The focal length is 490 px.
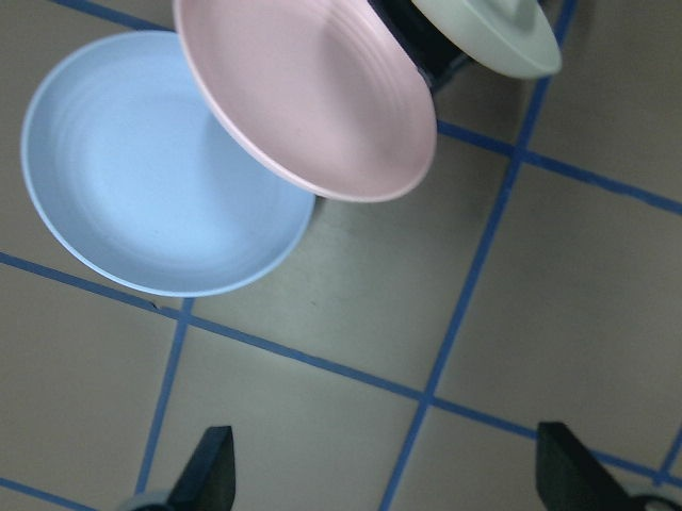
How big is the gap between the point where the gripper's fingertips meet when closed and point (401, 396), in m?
0.33

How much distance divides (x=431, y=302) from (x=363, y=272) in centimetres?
6.8

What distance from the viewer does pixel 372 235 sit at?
0.45 meters

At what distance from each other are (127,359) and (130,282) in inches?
5.57

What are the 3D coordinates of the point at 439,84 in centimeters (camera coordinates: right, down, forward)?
(7.8, -14.0, 40.1)

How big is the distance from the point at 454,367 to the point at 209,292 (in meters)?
0.24

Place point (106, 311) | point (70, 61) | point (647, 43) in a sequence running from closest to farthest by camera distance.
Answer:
1. point (70, 61)
2. point (647, 43)
3. point (106, 311)

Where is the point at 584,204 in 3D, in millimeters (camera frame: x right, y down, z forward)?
(211, -46, 433)

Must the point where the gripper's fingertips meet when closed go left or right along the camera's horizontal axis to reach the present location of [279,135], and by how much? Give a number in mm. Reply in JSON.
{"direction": "left", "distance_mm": 54}

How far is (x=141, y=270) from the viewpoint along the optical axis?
15.17 inches

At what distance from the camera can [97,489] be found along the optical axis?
50.8 centimetres

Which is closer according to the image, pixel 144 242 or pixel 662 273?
pixel 144 242

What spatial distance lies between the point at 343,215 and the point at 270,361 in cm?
15.7

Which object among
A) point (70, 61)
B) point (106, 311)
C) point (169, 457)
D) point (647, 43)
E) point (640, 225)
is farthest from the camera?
point (169, 457)

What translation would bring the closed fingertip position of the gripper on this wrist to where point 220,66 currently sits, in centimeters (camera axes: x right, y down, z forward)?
(-8.9, -17.5, 14.5)

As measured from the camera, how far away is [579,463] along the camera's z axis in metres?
0.12

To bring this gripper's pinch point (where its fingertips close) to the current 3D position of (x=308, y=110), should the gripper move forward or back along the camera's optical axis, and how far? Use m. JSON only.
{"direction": "forward", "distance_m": 0.187}

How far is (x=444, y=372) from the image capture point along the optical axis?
0.47 metres

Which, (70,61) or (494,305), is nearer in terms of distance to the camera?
(70,61)

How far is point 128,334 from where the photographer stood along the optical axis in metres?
0.47

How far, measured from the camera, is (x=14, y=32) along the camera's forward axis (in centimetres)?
41.9

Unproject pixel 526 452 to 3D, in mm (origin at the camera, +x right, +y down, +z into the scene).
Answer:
(179, 192, 484)

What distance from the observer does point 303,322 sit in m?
0.47

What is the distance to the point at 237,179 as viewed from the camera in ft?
1.32

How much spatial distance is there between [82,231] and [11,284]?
0.16m

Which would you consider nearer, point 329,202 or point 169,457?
point 329,202

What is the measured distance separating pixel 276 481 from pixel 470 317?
256 mm
